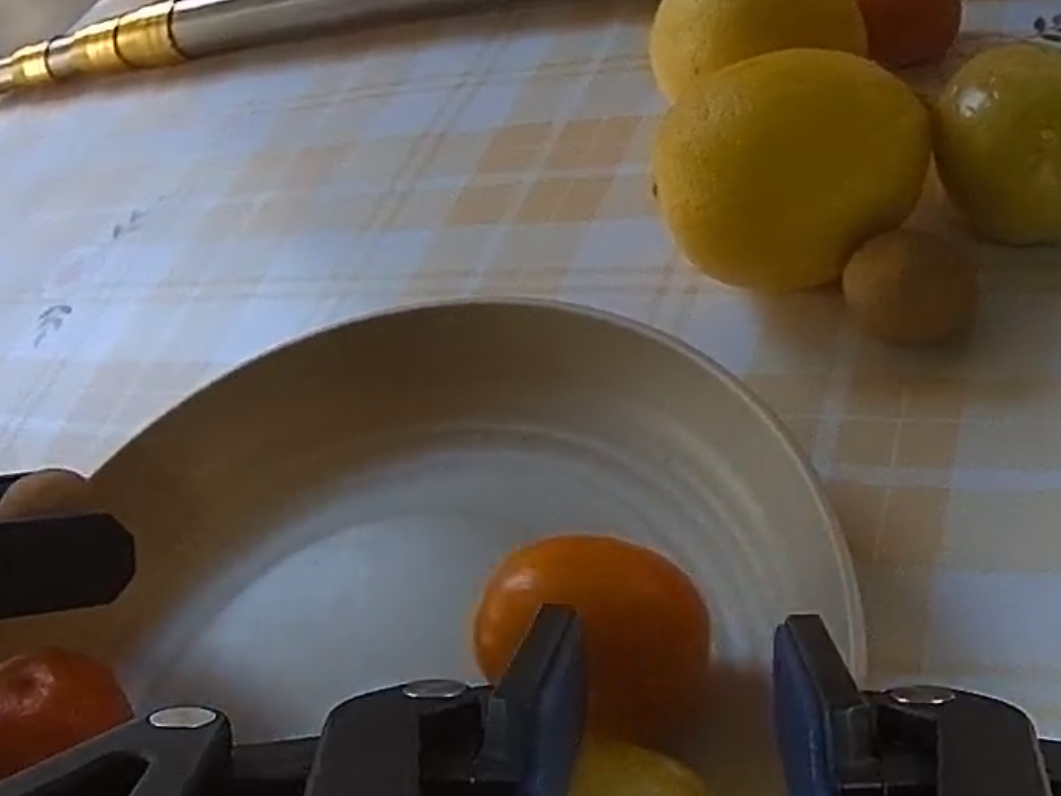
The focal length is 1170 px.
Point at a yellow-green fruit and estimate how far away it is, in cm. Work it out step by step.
Pixel: (790, 157)
Edges: (684, 254), (889, 73)
Size in the image = √((889 - 684)² + (254 - 73)²) = 273 px
True size ≈ 6.5 cm
Depth = focal length · true size / size in the image = 1170 · 6.5 / 273 = 27.9 cm
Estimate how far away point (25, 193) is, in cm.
47.2
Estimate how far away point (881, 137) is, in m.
0.26
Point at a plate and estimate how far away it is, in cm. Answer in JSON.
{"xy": [324, 508], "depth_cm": 26.5}
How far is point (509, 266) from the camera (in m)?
0.33
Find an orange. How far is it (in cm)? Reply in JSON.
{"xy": [909, 3], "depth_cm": 32.9}
